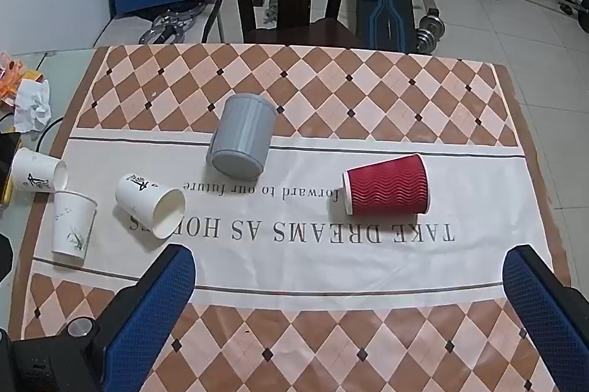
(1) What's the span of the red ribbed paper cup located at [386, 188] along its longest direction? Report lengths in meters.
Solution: 0.110 m
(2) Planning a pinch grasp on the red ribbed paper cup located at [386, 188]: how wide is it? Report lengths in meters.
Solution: 0.071 m
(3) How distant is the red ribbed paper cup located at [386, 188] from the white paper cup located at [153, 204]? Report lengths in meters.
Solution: 0.304 m
